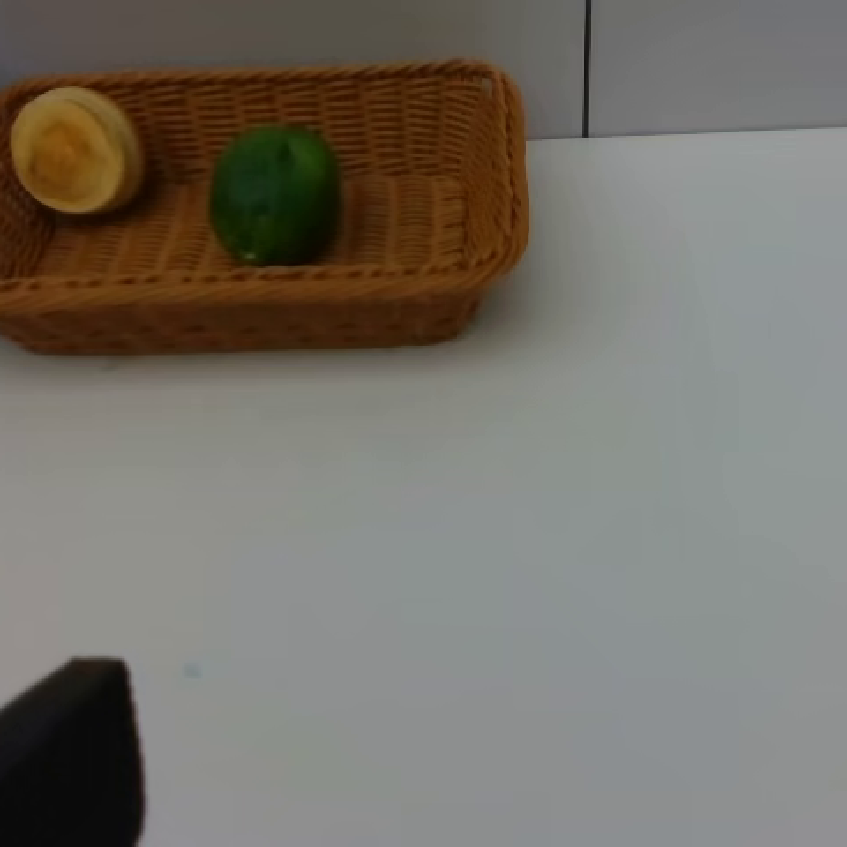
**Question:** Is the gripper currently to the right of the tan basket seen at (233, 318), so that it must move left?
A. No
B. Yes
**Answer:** B

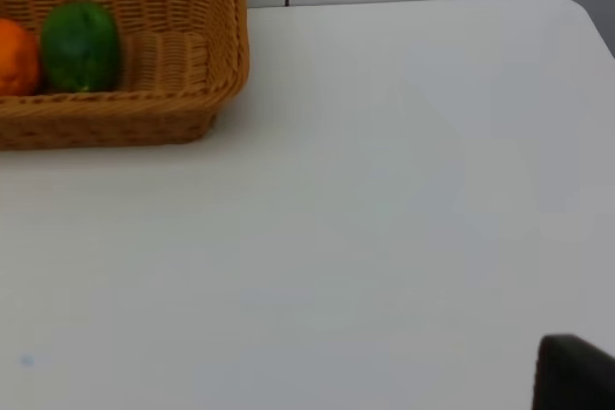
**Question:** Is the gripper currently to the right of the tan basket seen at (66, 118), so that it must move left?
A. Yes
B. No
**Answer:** A

